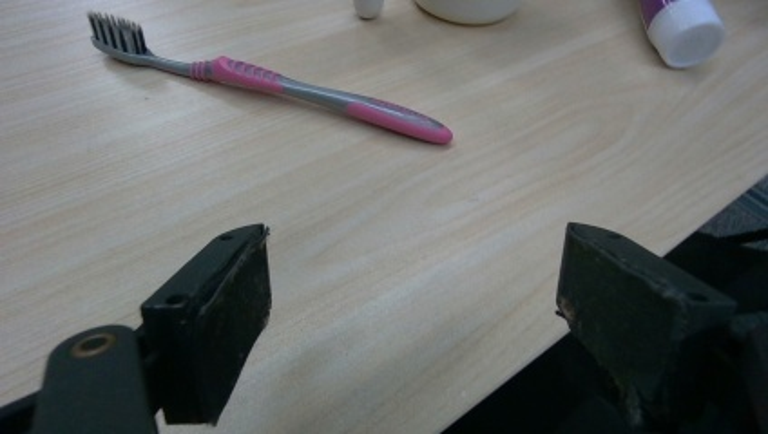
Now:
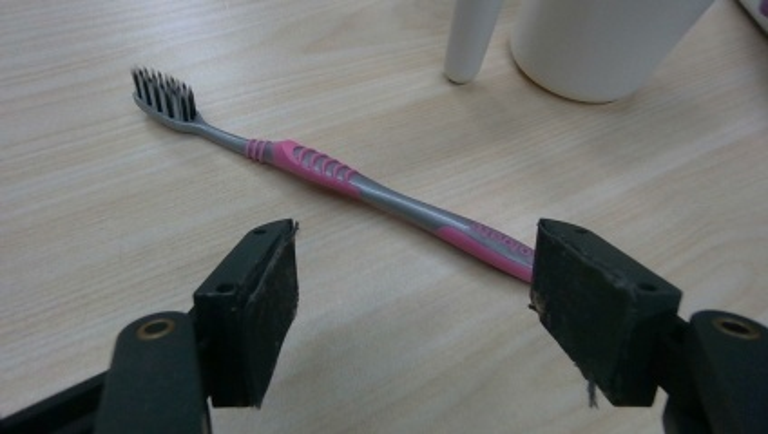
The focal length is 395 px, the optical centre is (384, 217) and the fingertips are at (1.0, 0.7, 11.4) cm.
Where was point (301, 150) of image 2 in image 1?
[233, 63]
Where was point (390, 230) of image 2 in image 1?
[312, 117]
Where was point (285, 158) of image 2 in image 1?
[221, 70]
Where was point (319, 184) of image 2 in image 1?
[251, 88]
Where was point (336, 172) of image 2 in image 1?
[262, 76]
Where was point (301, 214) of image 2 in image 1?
[239, 112]
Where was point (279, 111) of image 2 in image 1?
[218, 47]
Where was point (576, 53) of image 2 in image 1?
out of view
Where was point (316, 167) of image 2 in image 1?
[246, 73]
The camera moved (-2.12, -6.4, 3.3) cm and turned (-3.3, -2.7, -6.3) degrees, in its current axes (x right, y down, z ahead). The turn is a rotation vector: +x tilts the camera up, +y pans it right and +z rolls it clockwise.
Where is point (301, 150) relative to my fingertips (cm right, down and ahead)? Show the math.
In image 1: (233, 63)
Lens distortion: small
Corrected for the turn = (233, 63) rotated by (3.3, 2.7, 6.3) degrees = (269, 24)
Disparity in y = 24 − 150 = -126 px
Pixels from centre = 24 − 217 = -193 px
Depth = (focal length × move down − pixels from centre × move ahead) ÷ disparity = (395 × (-6.4) − (-193) × 3.3) ÷ (-126) = (-2528 − (-636.9)) ÷ (-126) = -1891.1 ÷ (-126) = 15.0 cm
Right of the camera = (x − centre x) × depth ÷ focal length = (301 − 384) × 15.0 ÷ 395 = -3.2 cm
Down from the camera = (y − centre y) × depth ÷ focal length = (150 − 217) × 15.0 ÷ 395 = -2.5 cm
Offset = (right, down, depth) − fingertips = (-3.2, -2.5, 15.0) − (1.0, 0.7, 11.4) = (-4.2, -3.2, 3.6) cm
Is that point where the fingertips would close? no
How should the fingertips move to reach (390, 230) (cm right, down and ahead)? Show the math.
In image 1: (312, 117)
Lens distortion: small
Corrected for the turn = (312, 117) rotated by (3.3, 2.7, 6.3) degrees = (343, 87)
Disparity in y = 87 − 230 = -143 px
Pixels from centre = 87 − 217 = -130 px
Depth = (focal length × move down − pixels from centre × move ahead) ÷ disparity = (395 × (-6.4) − (-130) × 3.3) ÷ (-143) = (-2528 − (-429)) ÷ (-143) = -2099 ÷ (-143) = 14.7 cm
Right of the camera = (x − centre x) × depth ÷ focal length = (390 − 384) × 14.7 ÷ 395 = 0.2 cm
Down from the camera = (y − centre y) × depth ÷ focal length = (230 − 217) × 14.7 ÷ 395 = 0.5 cm
Offset = (right, down, depth) − fingertips = (0.2, 0.5, 14.7) − (1.0, 0.7, 11.4) = (-0.8, -0.2, 3.3) cm
Is that point where the fingertips would close? no
